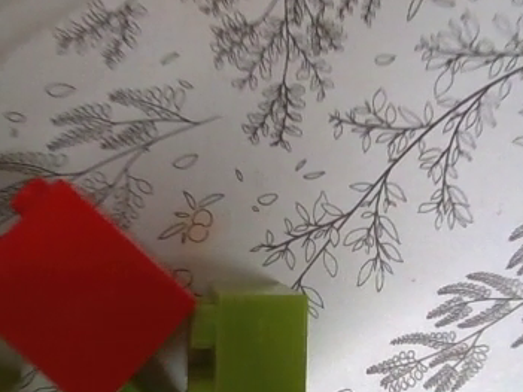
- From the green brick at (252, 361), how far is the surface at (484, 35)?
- 11.2 centimetres.
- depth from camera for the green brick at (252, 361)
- 11.9 centimetres.
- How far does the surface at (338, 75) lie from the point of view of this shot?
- 15.9 centimetres.
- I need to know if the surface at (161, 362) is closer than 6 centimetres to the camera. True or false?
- False.
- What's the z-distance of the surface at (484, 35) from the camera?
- 16.6 centimetres.
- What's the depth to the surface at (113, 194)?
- 14.9 centimetres.
